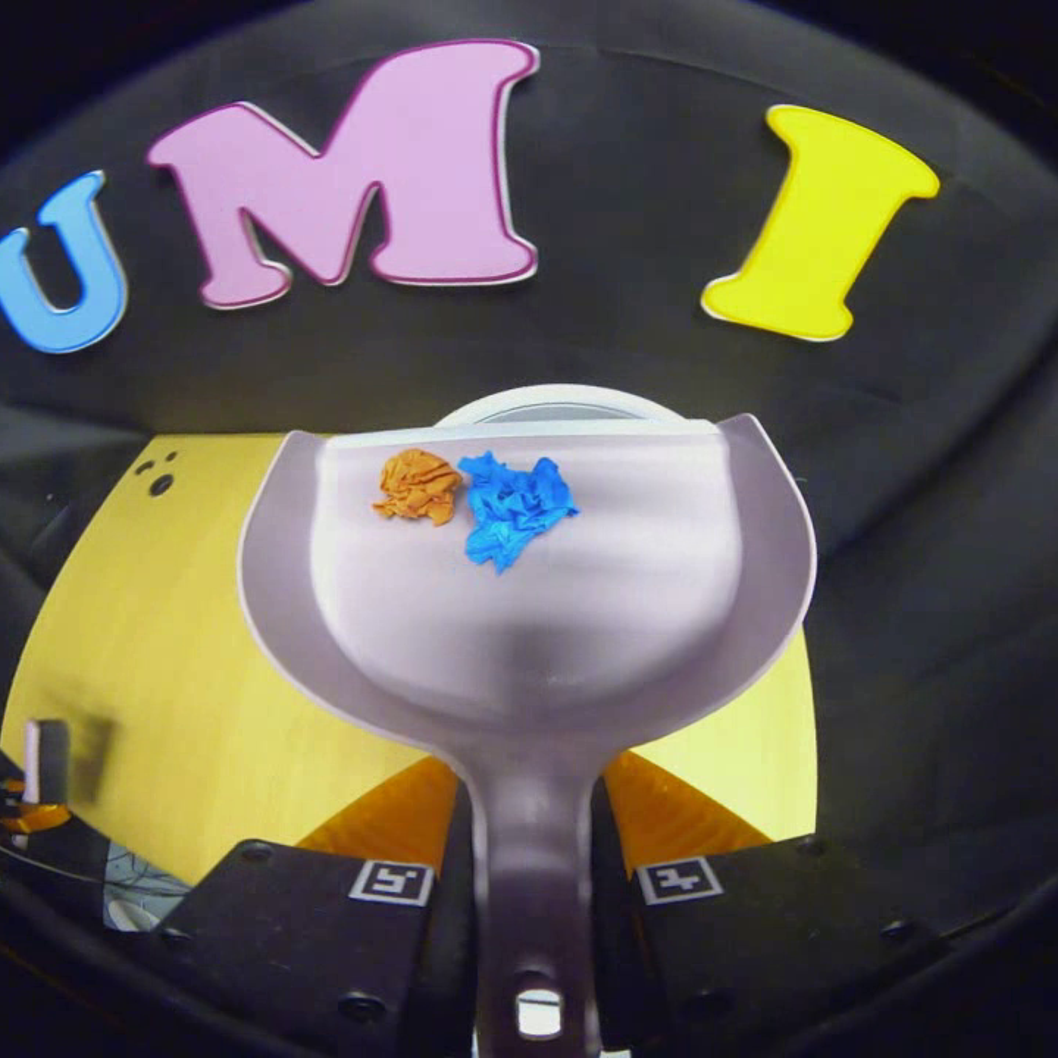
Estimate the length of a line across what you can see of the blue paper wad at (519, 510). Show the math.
Physical size: about 3.8 cm
Opposite edges: (474, 514), (576, 506)
Apparent size = sqrt((576 - 474)^2 + (514 - 506)^2) = 102 px
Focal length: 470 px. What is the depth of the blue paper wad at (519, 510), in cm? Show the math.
Distance = focal length * physical size / apparent size = 470 * 3.8 / 102 = 17.5 cm
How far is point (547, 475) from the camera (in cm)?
17.6
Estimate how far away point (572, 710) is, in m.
0.140
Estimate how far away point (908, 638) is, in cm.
55.7
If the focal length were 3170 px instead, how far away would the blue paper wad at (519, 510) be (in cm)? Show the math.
Distance = focal length * physical size / apparent size = 3170 * 3.8 / 102 = 118.1 cm
